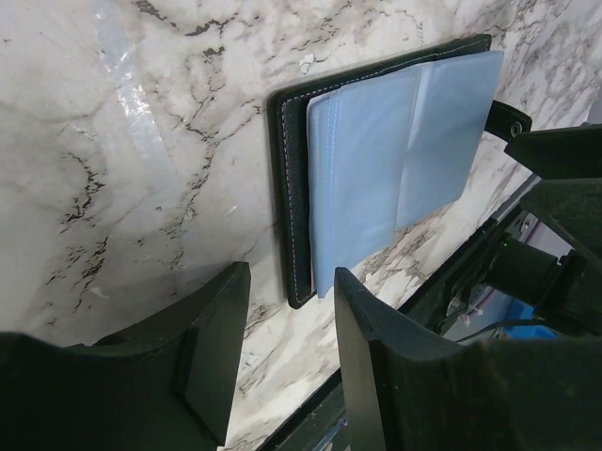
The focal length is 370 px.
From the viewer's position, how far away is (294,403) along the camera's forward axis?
246mm

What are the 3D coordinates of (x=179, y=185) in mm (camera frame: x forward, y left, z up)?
(116, 39, 14)

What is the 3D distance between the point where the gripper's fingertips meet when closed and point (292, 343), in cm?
7.4

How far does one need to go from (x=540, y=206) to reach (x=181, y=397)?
0.502 ft

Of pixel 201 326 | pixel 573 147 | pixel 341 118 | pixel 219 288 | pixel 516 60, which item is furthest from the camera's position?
pixel 516 60

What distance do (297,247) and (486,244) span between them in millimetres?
312

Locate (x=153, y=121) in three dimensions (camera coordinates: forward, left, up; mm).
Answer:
(102, 42, 30)

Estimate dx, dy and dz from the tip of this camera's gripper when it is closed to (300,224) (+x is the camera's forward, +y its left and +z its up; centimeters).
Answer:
(0.6, -0.5, 2.1)

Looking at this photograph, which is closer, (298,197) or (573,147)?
(298,197)

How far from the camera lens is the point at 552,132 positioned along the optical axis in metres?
0.207

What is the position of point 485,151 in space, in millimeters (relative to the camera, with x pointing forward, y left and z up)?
(293, -146, 63)

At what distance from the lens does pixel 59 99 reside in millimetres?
84

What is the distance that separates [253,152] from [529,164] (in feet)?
0.577

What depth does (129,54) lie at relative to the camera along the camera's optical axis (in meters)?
0.090

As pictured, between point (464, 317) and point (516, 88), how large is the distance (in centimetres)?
28.8

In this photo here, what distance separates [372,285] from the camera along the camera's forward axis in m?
0.251

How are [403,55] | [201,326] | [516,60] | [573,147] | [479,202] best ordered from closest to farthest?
[201,326] < [403,55] < [573,147] < [516,60] < [479,202]

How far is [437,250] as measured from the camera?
313 mm

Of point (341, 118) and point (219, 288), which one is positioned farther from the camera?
point (341, 118)

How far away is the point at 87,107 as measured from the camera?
89mm

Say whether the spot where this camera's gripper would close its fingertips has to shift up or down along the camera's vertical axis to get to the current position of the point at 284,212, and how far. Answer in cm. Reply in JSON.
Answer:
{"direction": "up", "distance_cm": 2.6}

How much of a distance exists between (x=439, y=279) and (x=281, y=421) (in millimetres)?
204

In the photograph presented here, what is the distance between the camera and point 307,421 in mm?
279

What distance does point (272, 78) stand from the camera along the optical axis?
123 millimetres

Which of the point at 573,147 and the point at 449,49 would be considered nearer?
the point at 449,49

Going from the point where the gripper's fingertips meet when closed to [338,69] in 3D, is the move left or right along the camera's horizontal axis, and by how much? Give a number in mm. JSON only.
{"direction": "right", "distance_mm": 20}

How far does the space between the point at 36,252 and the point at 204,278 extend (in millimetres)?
57
